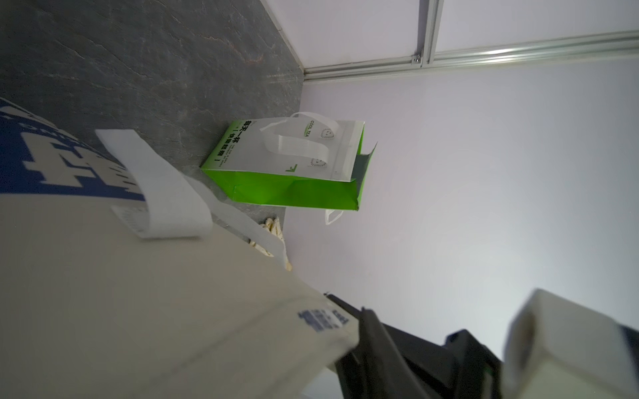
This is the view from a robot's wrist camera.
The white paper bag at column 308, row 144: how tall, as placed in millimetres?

Approx. 263 millimeters.

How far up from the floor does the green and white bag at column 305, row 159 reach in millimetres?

Approx. 272 millimeters.

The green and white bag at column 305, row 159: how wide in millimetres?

Approx. 141 millimeters.

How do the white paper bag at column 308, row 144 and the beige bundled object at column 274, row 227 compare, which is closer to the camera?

The white paper bag.

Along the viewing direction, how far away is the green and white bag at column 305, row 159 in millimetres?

Approx. 337 millimeters.

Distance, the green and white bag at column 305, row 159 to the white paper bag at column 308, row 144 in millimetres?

Approx. 29 millimeters.

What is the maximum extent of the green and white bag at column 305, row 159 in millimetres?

Approx. 275 millimeters.

